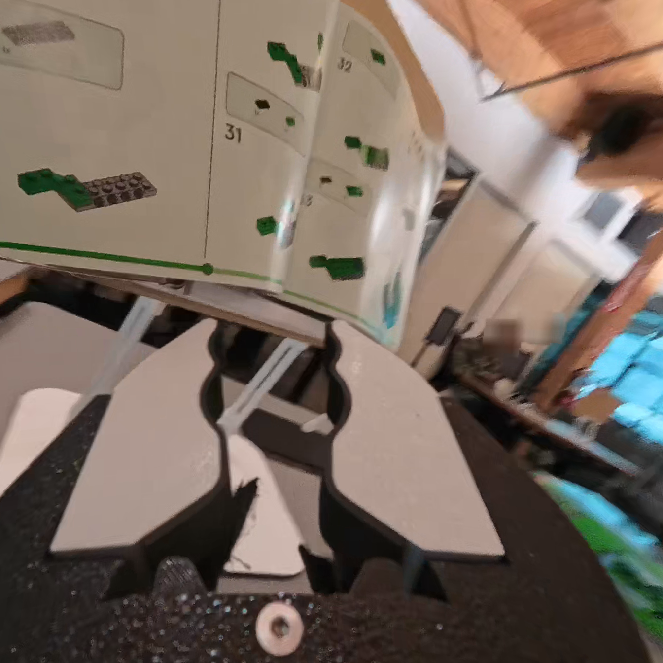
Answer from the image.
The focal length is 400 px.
Query: Estimate depth: point (439, 233).
Result: Along the camera's viewing axis, point (439, 233) is 4348 mm out.
Query: Point (297, 176) or point (298, 635), which one's closer?
Result: Of the two, point (298, 635) and point (297, 176), the one nearest the camera is point (298, 635).
Query: Which one's nearer, point (532, 455) or point (457, 432)?
Result: Depth-wise, of point (532, 455) and point (457, 432), the nearer is point (457, 432).
Query: So how far away from us is point (230, 102) in this picture?
Result: From the viewpoint of this photo, point (230, 102) is 168 mm away.
